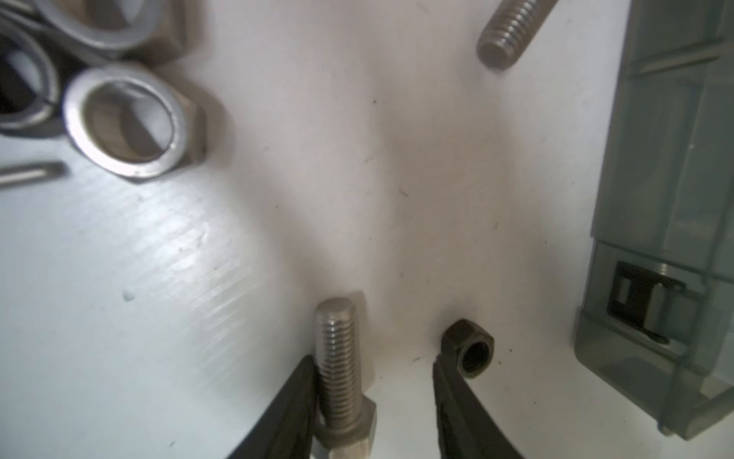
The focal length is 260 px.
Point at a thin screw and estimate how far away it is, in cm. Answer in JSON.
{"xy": [335, 324], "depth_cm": 8.5}
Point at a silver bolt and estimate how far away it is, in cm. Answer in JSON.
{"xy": [518, 18], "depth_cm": 8.5}
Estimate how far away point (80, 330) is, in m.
0.073
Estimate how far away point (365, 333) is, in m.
0.106
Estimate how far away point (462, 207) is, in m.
0.108
